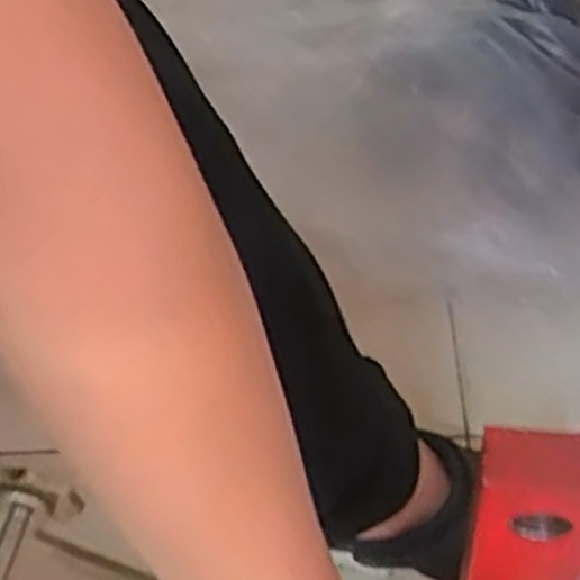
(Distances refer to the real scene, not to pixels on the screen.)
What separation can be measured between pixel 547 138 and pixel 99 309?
0.612m

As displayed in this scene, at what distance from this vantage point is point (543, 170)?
75.0 cm

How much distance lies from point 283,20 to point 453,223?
0.677 feet

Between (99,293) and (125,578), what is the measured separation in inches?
6.72

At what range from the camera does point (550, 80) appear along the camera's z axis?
74.1cm

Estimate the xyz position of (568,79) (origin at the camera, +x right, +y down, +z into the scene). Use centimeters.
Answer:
(24.5, -18.6, 75.1)

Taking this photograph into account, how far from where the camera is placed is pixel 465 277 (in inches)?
28.36

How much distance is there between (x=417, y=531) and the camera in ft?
1.798

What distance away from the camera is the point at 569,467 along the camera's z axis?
0.868ft

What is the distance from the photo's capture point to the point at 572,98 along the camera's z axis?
0.749 metres

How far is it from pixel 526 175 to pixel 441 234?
0.365ft

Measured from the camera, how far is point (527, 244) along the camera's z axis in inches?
27.27

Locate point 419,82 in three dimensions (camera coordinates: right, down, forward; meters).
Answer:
(0.111, -0.177, 0.732)

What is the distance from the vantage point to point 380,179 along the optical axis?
0.701 m

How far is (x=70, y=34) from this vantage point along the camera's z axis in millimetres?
198

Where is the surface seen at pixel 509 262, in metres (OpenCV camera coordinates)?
(0.178, -0.023, 0.702)
